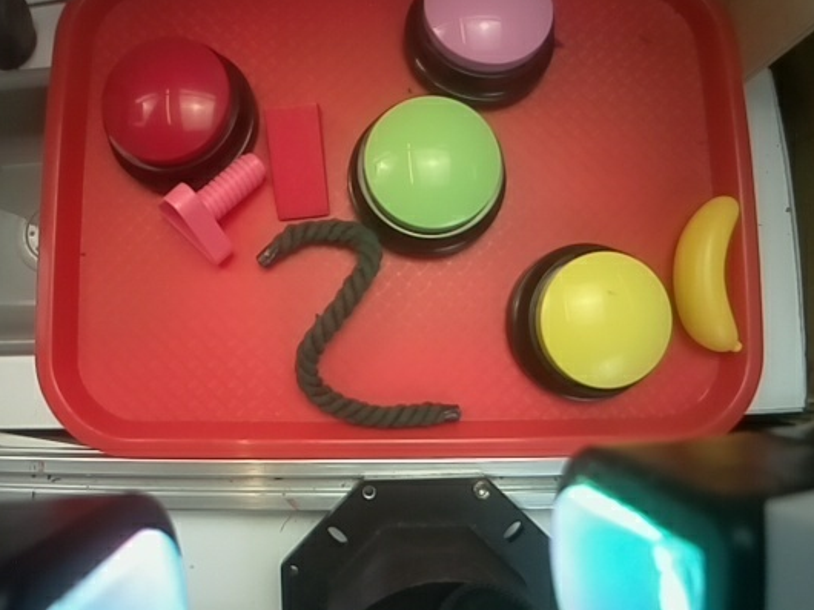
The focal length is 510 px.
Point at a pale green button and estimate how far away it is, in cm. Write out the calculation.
Position in the image: (433, 165)
Edge pixels: (355, 153), (503, 183)
Size in pixels = √((503 - 355)² + (183 - 153)²) = 151 px
Real size ≈ 7.7 cm
Distance from the camera = focal length · real size / size in pixels = 510 · 7.7 / 151 = 26.0 cm
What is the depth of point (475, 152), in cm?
25.3
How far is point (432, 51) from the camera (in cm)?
26.8
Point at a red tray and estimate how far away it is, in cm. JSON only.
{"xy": [111, 384], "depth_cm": 27.9}
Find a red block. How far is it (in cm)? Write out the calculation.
Position in the image: (300, 160)
Edge pixels: (291, 108), (303, 218)
Size in pixels = √((303 - 291)² + (218 - 108)²) = 111 px
Real size ≈ 6.0 cm
Distance from the camera = focal length · real size / size in pixels = 510 · 6.0 / 111 = 27.6 cm
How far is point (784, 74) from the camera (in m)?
0.300
